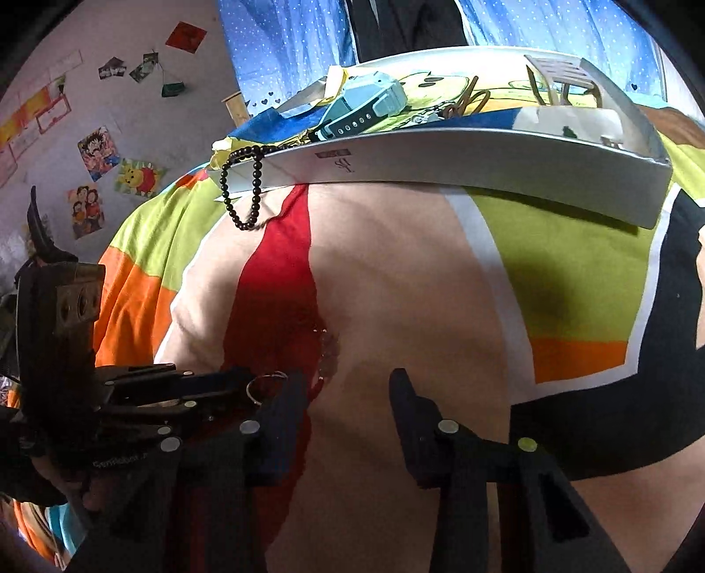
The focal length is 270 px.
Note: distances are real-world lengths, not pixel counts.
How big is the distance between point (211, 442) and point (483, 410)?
0.100 meters

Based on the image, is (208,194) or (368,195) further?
(208,194)

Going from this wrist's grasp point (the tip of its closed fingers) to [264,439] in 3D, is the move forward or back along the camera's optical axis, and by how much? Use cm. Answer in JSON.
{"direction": "back", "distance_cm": 5.8}

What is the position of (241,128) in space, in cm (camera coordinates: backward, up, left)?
(-24.3, 20.5, 12.2)

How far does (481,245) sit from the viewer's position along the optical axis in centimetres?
11.3

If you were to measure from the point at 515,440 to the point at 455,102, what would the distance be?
22.8cm

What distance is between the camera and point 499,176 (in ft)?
0.307

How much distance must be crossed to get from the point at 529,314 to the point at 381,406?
0.078 meters

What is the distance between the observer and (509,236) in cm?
10.6

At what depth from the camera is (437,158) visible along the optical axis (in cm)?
10.1

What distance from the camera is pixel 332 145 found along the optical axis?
12.0 cm

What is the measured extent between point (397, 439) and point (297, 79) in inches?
46.53

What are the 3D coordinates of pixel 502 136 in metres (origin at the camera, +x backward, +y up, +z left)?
(-0.071, 0.061, -0.056)

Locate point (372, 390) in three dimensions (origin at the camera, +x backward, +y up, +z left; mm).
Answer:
(-120, -38, -11)

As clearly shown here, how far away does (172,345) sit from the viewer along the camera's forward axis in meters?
0.196

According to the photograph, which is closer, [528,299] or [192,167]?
[528,299]

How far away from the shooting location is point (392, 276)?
0.448ft

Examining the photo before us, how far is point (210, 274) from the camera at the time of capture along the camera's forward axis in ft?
0.645

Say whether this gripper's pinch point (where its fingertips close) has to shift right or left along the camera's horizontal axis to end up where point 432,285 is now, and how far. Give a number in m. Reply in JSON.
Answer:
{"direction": "right", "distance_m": 0.040}

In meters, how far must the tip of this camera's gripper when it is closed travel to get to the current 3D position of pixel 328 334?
0.028

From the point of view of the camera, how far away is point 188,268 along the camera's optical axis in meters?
0.215

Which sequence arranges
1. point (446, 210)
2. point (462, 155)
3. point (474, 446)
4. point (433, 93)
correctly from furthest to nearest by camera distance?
1. point (433, 93)
2. point (446, 210)
3. point (462, 155)
4. point (474, 446)

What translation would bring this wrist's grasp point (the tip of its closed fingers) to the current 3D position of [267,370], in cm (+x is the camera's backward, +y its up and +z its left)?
(-2.3, -0.1, 4.9)

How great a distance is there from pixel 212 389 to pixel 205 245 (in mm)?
136

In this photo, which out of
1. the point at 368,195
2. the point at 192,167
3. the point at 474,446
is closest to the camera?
the point at 474,446

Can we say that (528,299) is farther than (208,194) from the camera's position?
No

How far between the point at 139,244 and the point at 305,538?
1.648ft
